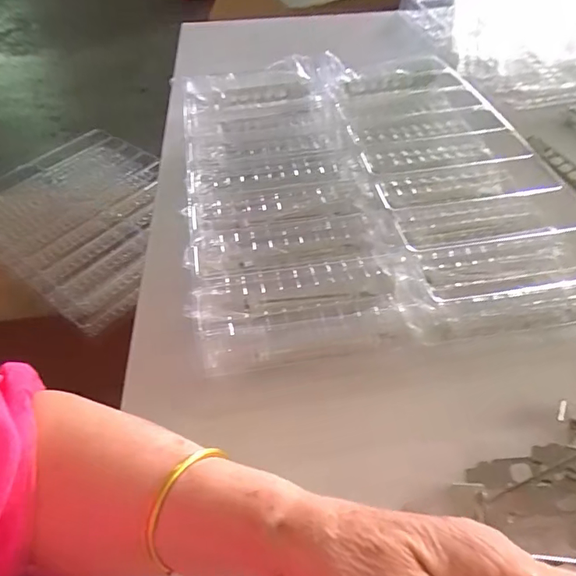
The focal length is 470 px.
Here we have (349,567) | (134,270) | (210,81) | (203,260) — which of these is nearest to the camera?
(349,567)

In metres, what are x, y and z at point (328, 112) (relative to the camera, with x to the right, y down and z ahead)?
(0.045, -0.196, 0.520)

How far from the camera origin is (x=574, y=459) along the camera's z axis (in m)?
0.298

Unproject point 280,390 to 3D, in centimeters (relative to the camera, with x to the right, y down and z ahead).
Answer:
(-0.6, 8.2, 37.3)

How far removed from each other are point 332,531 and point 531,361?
25.6cm

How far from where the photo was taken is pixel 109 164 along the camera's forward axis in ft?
3.104

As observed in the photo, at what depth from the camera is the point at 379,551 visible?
177 mm

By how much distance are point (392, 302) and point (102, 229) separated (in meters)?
0.625

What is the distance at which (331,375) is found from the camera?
37.4 centimetres

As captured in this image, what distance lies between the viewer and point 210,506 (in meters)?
0.236

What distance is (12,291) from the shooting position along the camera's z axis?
2.587 feet

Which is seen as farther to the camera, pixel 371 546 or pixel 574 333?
pixel 574 333

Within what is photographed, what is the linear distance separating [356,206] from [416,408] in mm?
198

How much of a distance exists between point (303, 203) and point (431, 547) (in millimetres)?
333

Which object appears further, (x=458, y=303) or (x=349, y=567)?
(x=458, y=303)

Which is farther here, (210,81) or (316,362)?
(210,81)

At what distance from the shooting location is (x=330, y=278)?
1.251 feet

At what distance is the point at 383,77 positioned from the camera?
58.2 centimetres

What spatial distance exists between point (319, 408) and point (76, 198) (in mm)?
728

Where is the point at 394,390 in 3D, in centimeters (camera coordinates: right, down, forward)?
(8.4, 8.1, 36.5)

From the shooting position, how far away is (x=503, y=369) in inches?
14.55

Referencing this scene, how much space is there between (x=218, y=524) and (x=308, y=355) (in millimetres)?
164

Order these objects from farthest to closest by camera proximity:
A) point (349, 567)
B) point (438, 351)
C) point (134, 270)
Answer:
point (134, 270), point (438, 351), point (349, 567)
